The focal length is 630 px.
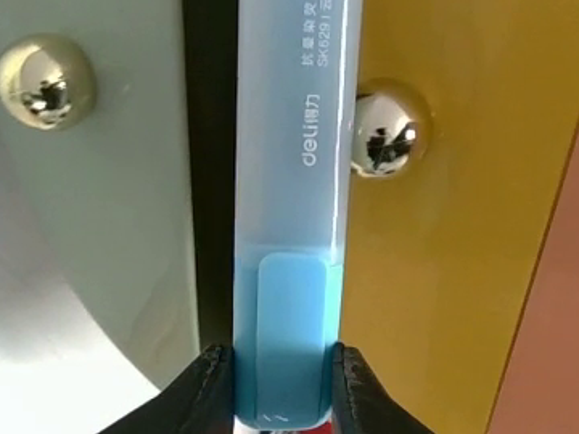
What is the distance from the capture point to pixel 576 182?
0.133 m

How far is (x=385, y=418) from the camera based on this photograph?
93 mm

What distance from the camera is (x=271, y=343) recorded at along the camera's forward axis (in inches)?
5.15

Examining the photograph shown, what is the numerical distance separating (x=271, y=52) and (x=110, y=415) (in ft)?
0.792

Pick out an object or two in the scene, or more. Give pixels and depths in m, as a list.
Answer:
- blue highlighter (299, 137): 0.125 m

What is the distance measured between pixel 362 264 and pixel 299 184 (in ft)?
0.178

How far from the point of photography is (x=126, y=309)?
199 millimetres

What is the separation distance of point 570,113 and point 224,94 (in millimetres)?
75

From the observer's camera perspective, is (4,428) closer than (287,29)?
No

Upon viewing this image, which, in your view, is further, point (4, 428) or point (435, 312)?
point (4, 428)

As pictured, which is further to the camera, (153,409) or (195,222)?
(195,222)

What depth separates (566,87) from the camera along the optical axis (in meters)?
0.126

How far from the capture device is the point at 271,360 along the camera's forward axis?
131 mm

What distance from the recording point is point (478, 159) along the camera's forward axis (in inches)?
5.61

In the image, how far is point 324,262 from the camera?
12.9 centimetres

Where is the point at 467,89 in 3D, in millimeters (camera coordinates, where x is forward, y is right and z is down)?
(137, 38, -27)

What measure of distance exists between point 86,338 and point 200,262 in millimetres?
131

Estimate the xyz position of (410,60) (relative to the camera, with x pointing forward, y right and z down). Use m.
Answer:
(0.141, 0.026, -0.034)
